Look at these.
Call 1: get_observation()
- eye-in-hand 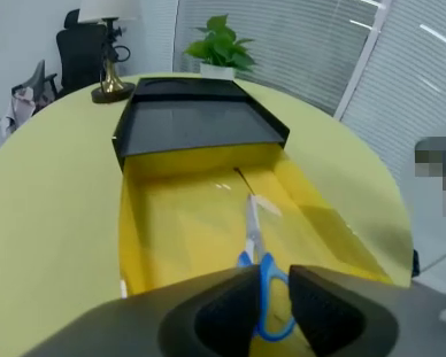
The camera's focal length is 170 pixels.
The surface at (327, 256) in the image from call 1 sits one hundred fifty-eight millimetres from the camera.
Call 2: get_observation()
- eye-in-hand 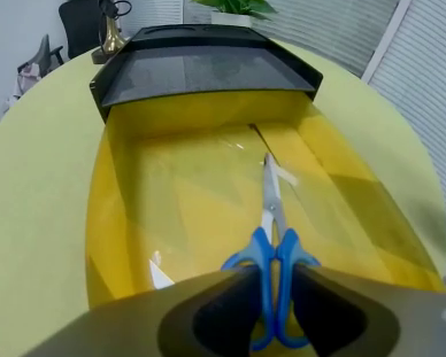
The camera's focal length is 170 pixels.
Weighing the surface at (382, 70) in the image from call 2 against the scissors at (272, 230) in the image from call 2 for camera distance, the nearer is the scissors at (272, 230) in the image from call 2.
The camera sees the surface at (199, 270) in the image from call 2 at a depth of one hundred thirteen millimetres.
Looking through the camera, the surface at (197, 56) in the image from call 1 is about four hundred sixteen millimetres away.
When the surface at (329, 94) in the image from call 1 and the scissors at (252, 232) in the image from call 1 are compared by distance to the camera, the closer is the scissors at (252, 232) in the image from call 1.
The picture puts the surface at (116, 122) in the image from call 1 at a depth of three hundred forty-seven millimetres.
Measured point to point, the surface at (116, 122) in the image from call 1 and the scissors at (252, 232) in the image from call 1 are three hundred fifty-one millimetres apart.
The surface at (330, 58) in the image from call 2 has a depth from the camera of five hundred twenty-eight millimetres.
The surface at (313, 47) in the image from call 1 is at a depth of five hundred fifty-four millimetres.
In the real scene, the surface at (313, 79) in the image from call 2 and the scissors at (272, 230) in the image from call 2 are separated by one hundred sixty millimetres, point to point.
